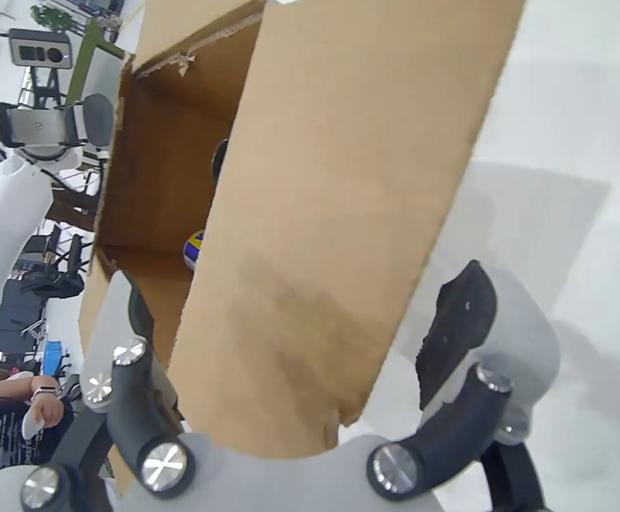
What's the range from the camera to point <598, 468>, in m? 0.154 metres
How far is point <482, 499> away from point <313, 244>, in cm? 21.5 centimetres
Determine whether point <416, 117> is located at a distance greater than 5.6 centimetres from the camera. yes
